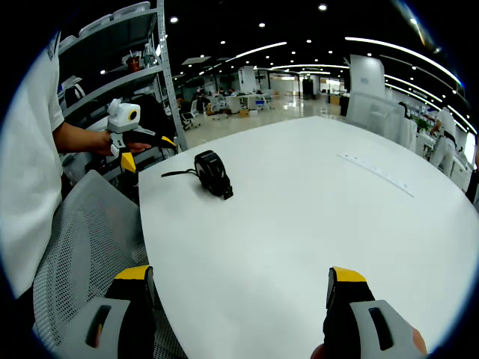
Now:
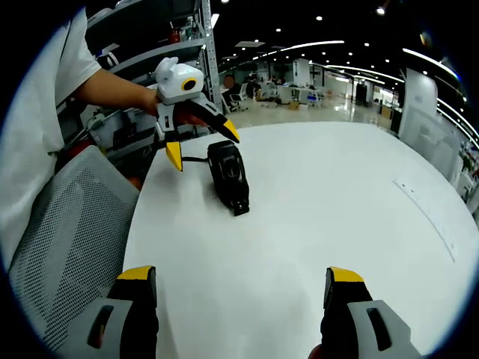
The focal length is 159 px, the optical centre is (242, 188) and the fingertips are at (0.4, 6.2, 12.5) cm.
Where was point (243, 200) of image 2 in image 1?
[228, 188]
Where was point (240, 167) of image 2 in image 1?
[222, 165]
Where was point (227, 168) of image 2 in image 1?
[214, 167]
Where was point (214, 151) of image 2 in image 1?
[201, 159]
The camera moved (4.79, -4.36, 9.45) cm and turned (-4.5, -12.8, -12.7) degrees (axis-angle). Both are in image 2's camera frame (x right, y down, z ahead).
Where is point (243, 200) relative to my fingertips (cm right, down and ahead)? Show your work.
Match in image 1: (228, 188)
Lens distortion: small
Without the rotation = (228, 188) rotated by (4.5, 12.8, 12.7) degrees = (265, 176)
Disparity in y = 176 − 200 = -24 px
Pixels from centre = 176 − 188 = -12 px
Depth = (focal length × move down − pixels from centre × move ahead) ÷ disparity = (159 × (-4.36) − (-12) × 9.45) ÷ (-24) = (-693.24 − (-113.4)) ÷ (-24) = -579.84 ÷ (-24) = 24.2 cm
Right of the camera = (x − centre x) × depth ÷ focal length = (243 − 242) × 24.2 ÷ 159 = 0.2 cm
Down from the camera = (y − centre y) × depth ÷ focal length = (200 − 188) × 24.2 ÷ 159 = 1.8 cm
From the fingertips = (right, down, depth) − fingertips = (0.2, 1.8, 24.2) − (0.4, 6.2, 12.5) = (-0.2, -4.4, 11.7) cm
Between the fingers? no
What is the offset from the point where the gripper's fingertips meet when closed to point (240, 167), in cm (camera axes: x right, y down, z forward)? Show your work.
Match in image 1: (222, 165)
Lens distortion: small
Without the rotation = (222, 165) rotated by (4.5, 12.8, 12.7) degrees = (264, 152)
Disparity in x = 264 − 240 = 24 px
Pixels from centre = 264 − 242 = 22 px
Depth = (focal length × move right − pixels from centre × move ahead) ÷ disparity = (159 × 4.79 − 22 × 9.45) ÷ 24 = (761.61 − 207.9) ÷ 24 = 553.71 ÷ 24 = 23.1 cm
Right of the camera ≈ -0.2 cm
Down from the camera ≈ -3.2 cm
From the fingertips = (right, down, depth) − fingertips = (-0.2, -3.2, 23.1) − (0.4, 6.2, 12.5) = (-0.6, -9.4, 10.6) cm
Between the fingers? no
